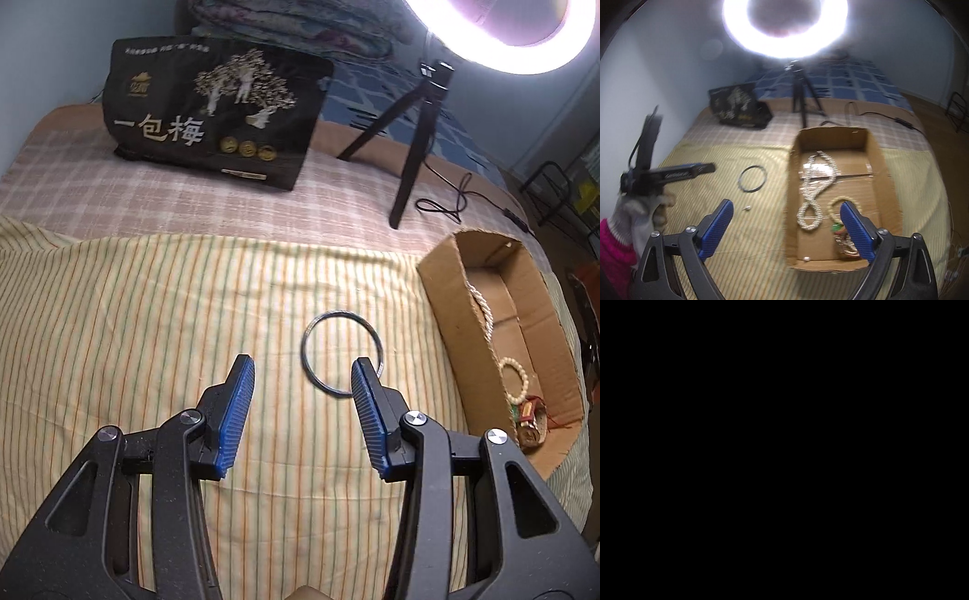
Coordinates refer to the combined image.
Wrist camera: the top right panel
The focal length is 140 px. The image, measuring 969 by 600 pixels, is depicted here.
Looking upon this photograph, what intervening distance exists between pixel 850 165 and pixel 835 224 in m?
0.133

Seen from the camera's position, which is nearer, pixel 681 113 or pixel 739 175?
pixel 739 175

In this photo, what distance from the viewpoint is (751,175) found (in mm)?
328

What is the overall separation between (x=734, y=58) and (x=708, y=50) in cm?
24.4

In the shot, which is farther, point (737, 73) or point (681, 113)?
point (737, 73)

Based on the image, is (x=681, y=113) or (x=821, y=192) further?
(x=681, y=113)

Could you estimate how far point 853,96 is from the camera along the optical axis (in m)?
0.506

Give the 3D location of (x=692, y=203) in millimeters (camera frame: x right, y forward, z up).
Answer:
(-246, 302, -113)

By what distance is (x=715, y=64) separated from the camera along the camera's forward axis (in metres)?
0.597

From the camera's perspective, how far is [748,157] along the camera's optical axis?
0.363m

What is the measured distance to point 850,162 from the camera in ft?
0.950

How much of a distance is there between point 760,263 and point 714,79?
855 millimetres

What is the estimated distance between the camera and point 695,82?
0.519 m

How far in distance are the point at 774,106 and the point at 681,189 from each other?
439 mm

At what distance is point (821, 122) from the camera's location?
0.409 metres

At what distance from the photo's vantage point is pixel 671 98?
42.3 cm

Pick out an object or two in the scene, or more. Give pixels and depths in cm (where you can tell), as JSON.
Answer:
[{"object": "small earring", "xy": [747, 208], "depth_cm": 27.3}, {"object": "bead bracelet", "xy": [835, 204]}, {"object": "box", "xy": [887, 175], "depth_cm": 20.2}, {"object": "small pearl", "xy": [806, 259], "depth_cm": 18.8}, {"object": "pearl necklace", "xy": [815, 186]}, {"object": "red-green trinket", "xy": [838, 229], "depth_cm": 20.6}]

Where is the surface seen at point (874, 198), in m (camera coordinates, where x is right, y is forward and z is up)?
(0.172, 0.232, -0.074)
